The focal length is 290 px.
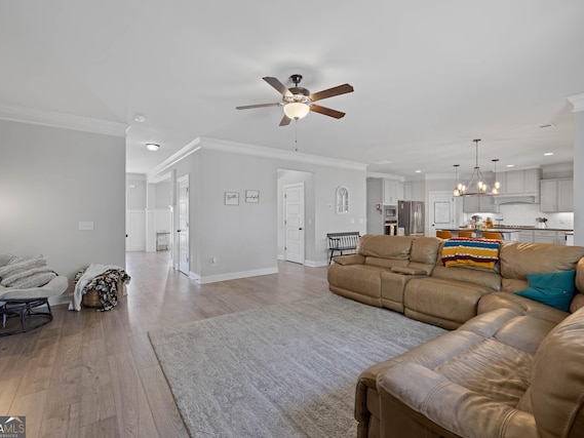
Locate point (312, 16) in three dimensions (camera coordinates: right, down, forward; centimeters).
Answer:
(15, -145, 206)

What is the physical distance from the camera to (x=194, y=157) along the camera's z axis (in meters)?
5.55

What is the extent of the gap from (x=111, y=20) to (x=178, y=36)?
454 mm

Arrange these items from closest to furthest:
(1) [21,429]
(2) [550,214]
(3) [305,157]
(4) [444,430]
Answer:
(4) [444,430] → (1) [21,429] → (3) [305,157] → (2) [550,214]

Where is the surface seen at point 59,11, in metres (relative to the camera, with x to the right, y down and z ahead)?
(-1.62, -1.44, 1.97)

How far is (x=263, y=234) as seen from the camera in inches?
238

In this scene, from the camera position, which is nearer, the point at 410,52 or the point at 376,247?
the point at 410,52

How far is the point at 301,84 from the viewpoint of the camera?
3068 mm

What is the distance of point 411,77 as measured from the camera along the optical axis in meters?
2.95

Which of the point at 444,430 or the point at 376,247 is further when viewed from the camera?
the point at 376,247

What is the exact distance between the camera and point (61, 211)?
4105mm

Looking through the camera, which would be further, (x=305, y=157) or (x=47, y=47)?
(x=305, y=157)

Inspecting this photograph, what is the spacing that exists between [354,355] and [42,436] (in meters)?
2.21

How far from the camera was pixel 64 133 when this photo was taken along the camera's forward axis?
411cm

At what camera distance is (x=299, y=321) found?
338 cm

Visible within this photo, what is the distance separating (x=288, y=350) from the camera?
2.67 m

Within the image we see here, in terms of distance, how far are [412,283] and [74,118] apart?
5103 mm

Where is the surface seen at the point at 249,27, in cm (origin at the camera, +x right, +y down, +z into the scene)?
(-32, -145, 215)

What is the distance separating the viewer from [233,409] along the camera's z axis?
187 centimetres

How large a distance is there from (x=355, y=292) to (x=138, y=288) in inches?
144

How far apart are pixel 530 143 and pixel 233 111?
5.73 meters

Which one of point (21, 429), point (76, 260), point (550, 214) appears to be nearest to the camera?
point (21, 429)

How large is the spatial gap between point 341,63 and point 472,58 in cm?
119
